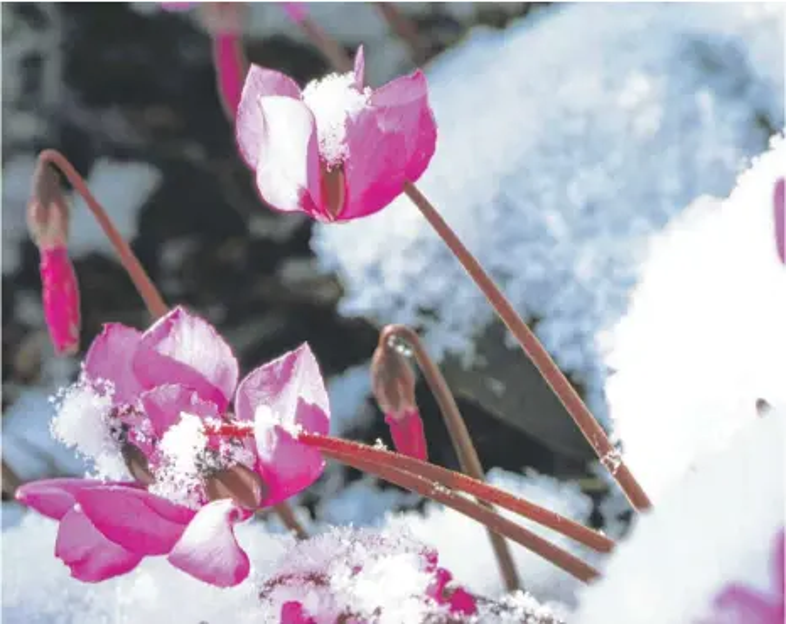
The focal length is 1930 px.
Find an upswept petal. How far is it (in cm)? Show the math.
Location: (282, 417)
Opposite edges: (285, 355), (285, 498)
Apparent size = 498 - 355 = 143 px
True size: about 1.4 cm
Distance from the camera = focal length * true size / apparent size = 1930 * 1.4 / 143 = 18.9 cm
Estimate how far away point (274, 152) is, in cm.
19.1
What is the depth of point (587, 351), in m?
0.26
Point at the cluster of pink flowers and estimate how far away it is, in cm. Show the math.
Location: (220, 464)
Opposite edges: (68, 565), (307, 346)
Apparent size = sqrt((307 - 68)^2 + (565 - 346)^2) = 324 px
True size: about 3.1 cm
Distance from the camera = focal length * true size / apparent size = 1930 * 3.1 / 324 = 18.5 cm
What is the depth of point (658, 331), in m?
0.24
